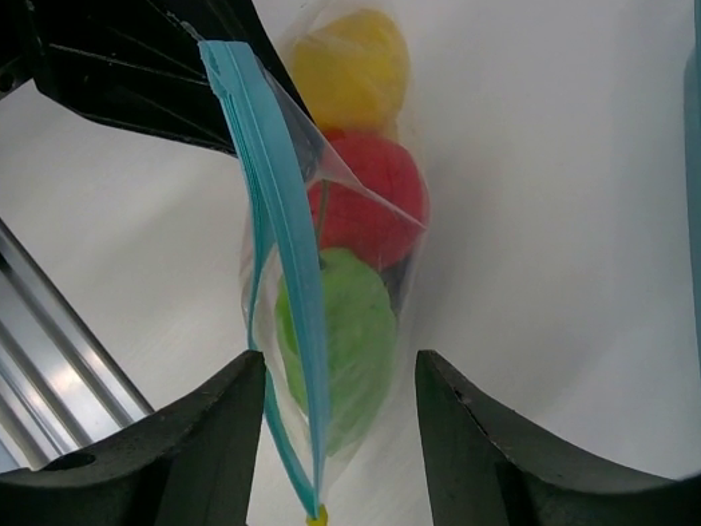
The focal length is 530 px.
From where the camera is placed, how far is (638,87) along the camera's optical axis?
34.9 cm

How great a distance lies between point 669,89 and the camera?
0.35m

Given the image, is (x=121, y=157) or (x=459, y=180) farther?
(x=121, y=157)

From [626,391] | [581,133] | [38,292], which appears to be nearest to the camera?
[626,391]

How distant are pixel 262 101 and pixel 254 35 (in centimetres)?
2.1

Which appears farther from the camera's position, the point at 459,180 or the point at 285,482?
the point at 459,180

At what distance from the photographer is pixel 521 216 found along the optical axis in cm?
34.0

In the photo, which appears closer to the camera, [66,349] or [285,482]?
[285,482]

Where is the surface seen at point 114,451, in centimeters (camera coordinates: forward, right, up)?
(7.7, -3.5, -2.8)

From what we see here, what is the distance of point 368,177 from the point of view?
0.710 ft

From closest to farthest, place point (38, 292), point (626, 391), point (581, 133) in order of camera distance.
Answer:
1. point (626, 391)
2. point (581, 133)
3. point (38, 292)

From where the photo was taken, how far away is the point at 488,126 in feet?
1.17

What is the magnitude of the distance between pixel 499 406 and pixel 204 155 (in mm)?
328

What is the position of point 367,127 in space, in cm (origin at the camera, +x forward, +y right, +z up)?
(23.1, 0.7, 5.9)

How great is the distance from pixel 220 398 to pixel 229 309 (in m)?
0.26

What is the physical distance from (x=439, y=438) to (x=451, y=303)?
22.7 cm

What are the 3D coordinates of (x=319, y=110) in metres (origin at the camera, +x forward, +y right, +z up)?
(0.223, -0.013, 0.064)

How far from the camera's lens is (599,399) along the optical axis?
1.013ft

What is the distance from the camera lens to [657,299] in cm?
31.7

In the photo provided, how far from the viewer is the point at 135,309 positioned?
0.36 metres

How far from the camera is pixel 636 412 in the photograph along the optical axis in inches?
11.98

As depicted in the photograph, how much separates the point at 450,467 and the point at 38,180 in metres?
0.40

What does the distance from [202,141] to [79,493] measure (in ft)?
0.45
